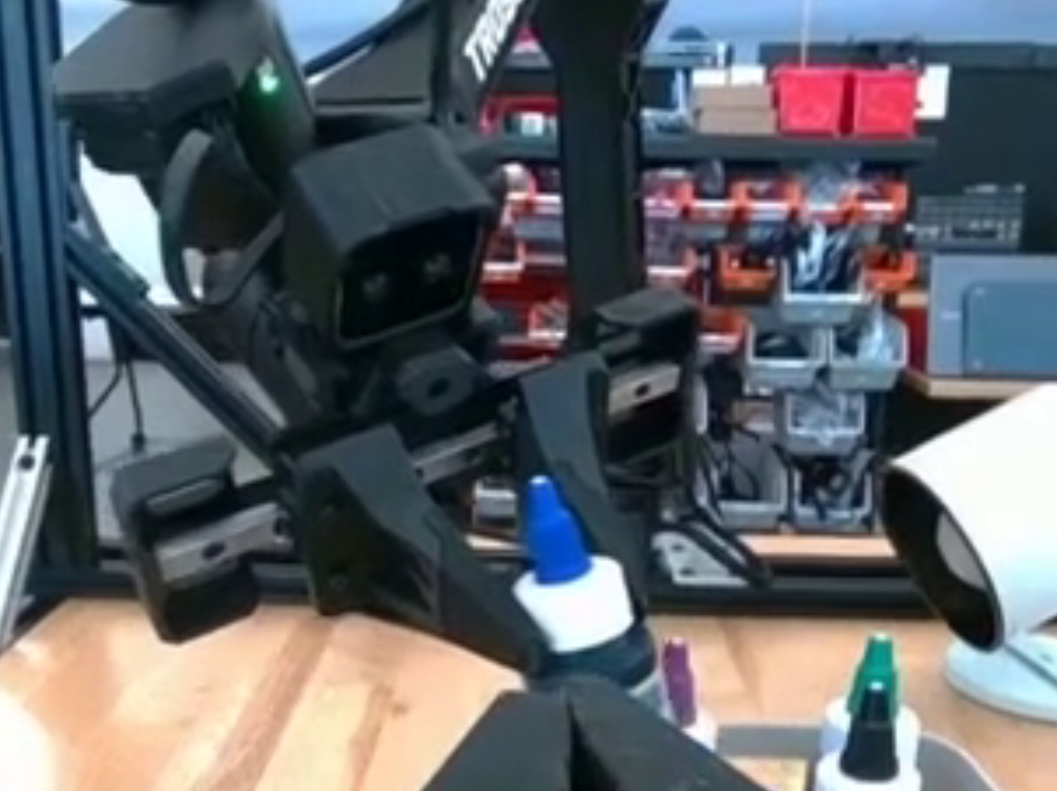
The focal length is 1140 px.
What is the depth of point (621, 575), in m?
0.289
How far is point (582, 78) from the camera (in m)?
0.602
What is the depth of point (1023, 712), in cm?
57.3
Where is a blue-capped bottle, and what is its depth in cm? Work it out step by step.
Location: (572, 589)
Endpoints: (525, 608), (628, 592)
Span in pixels = √((628 − 525)² + (608 − 592)²) = 104 px
Real span ≈ 2.6 cm
Depth = focal length × real span / span in pixels = 1140 × 2.6 / 104 = 28.5 cm
